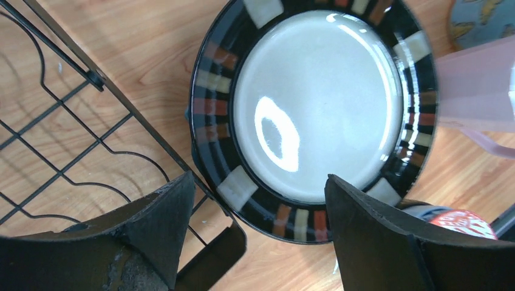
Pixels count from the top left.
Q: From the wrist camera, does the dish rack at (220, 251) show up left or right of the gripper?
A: Left
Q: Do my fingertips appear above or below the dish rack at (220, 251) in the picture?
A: Above
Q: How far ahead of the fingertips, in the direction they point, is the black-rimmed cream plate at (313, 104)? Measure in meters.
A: 0.088 m
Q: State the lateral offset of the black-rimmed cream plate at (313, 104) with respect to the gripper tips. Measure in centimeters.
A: 4.5 cm to the right
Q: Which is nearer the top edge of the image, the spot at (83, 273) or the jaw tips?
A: The jaw tips
